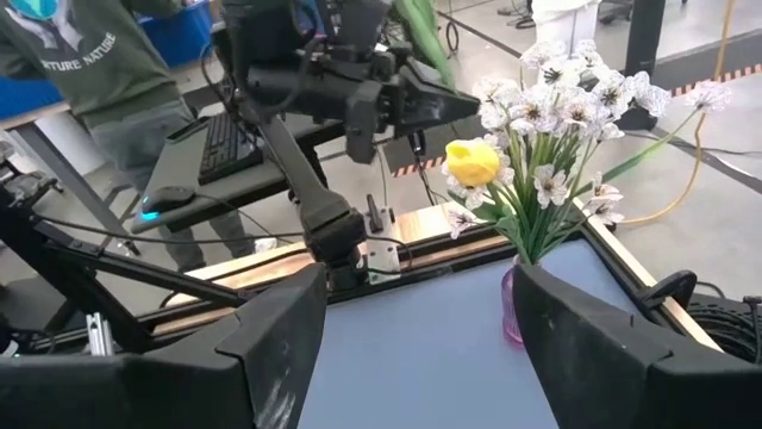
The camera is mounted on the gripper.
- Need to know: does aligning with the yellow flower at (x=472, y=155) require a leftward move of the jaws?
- no
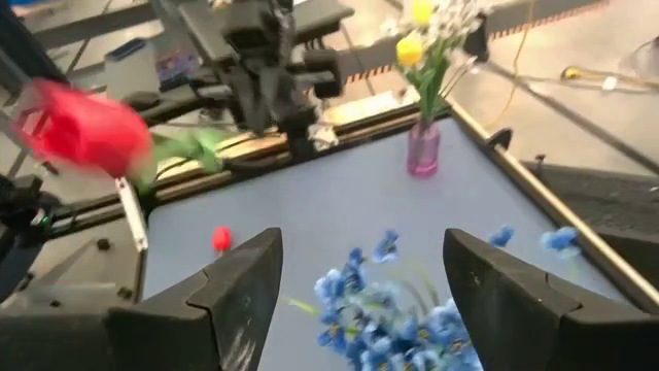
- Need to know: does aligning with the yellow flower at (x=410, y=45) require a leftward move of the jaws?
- no
